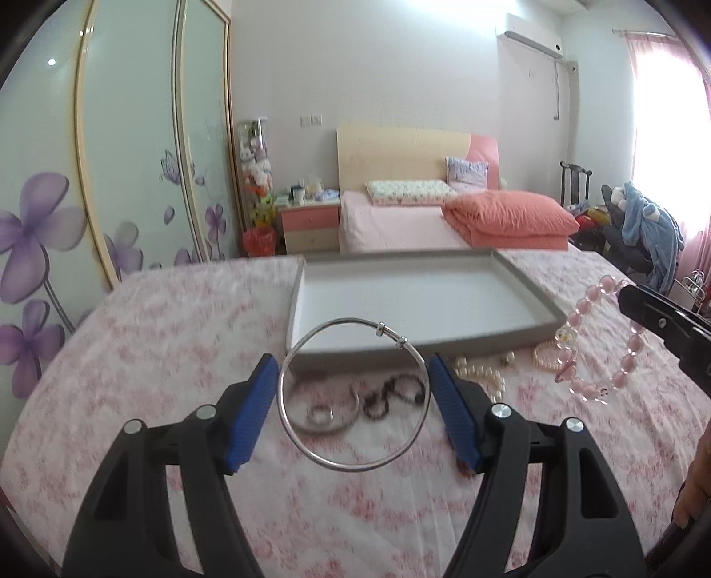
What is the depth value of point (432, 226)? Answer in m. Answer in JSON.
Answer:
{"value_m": 1.52}
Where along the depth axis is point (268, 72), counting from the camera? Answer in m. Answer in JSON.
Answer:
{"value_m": 1.64}
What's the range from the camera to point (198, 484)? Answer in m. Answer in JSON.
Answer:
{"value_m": 0.04}
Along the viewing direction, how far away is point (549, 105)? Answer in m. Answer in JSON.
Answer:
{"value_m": 1.85}
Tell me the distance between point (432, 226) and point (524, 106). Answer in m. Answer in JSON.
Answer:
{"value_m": 1.99}
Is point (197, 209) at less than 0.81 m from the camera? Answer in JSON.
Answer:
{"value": false}
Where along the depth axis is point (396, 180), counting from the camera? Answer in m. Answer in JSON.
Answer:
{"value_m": 2.18}
